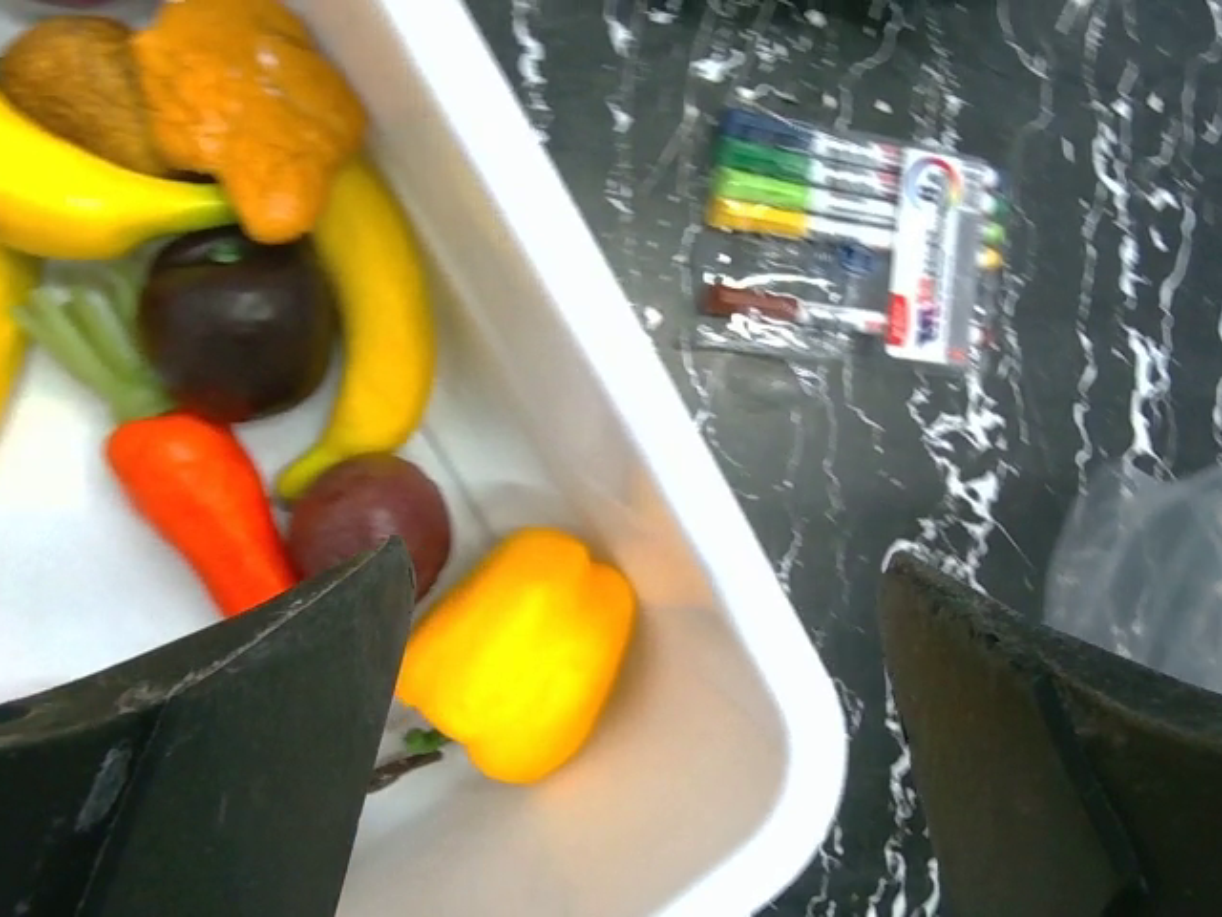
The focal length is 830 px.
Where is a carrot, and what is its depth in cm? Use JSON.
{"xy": [180, 463], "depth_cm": 26.8}
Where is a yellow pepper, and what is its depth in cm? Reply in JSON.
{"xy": [516, 644], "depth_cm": 27.4}
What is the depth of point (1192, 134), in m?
0.417
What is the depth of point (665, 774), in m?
0.262
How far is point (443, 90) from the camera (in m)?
0.184
